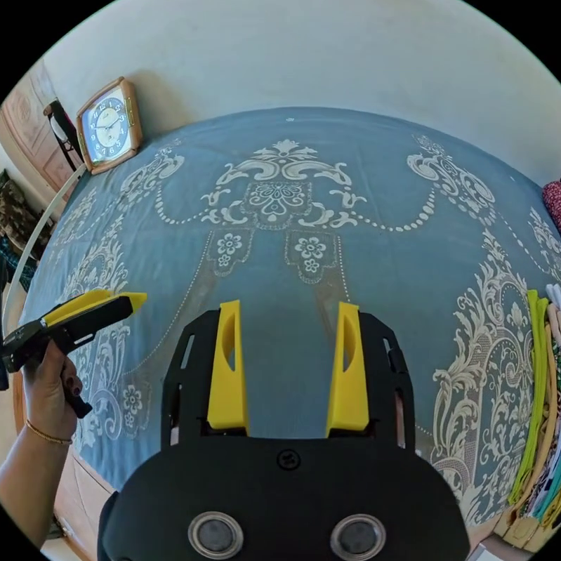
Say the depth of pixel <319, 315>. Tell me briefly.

Its depth is about 26.2 centimeters.

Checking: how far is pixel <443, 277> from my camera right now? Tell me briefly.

Its depth is about 26.0 centimeters.

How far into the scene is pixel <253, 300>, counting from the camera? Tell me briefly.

Looks like 28.6 centimeters.

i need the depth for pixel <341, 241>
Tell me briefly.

Around 31.8 centimeters.

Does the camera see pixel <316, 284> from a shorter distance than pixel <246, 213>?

Yes.

